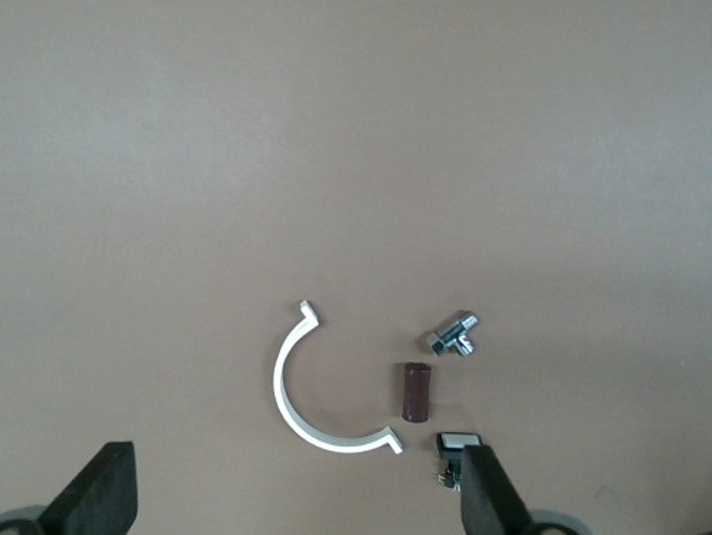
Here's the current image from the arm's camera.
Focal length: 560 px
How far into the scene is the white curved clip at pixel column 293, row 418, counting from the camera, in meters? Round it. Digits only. 0.62
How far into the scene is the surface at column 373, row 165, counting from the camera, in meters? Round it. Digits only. 0.61
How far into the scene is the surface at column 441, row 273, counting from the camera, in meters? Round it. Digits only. 0.62
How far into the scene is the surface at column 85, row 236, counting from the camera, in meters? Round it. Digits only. 0.61
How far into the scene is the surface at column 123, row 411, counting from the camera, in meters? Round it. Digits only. 0.63
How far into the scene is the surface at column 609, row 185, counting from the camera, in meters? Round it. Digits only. 0.61
